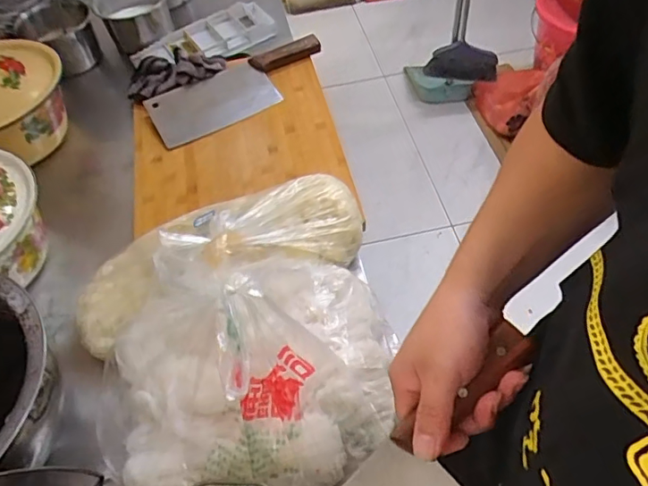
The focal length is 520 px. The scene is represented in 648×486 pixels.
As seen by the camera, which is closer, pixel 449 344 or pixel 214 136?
pixel 449 344

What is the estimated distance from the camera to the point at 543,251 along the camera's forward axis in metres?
0.40

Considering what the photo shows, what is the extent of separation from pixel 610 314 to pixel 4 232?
1.923 feet

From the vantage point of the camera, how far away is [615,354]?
0.23 m

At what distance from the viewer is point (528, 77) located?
74.82 inches

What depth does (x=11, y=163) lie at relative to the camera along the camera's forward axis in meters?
0.63

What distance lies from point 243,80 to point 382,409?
1.821ft

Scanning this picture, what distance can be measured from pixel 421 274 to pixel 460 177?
1.184ft

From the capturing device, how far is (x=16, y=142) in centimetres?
70.9

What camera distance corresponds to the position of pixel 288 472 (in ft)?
1.55

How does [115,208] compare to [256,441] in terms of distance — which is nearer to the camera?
[256,441]

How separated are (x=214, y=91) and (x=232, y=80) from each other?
34 millimetres

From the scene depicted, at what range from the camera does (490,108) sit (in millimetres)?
1971

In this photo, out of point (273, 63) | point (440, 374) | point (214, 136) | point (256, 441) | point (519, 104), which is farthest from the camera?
point (519, 104)

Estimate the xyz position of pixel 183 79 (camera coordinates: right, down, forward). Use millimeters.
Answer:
(-214, -249, 801)

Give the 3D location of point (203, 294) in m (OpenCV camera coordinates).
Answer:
(-0.105, 0.045, 0.457)

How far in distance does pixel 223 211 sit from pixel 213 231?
0.197 ft

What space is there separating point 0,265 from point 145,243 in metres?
0.16

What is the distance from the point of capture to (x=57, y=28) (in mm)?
871

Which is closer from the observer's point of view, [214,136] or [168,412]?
[168,412]

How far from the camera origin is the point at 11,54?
75.5 cm

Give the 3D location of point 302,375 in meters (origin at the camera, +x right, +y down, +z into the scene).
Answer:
(-0.019, 0.119, 0.472)

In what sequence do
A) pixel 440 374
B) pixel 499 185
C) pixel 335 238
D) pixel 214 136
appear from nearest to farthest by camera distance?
pixel 440 374 → pixel 499 185 → pixel 335 238 → pixel 214 136
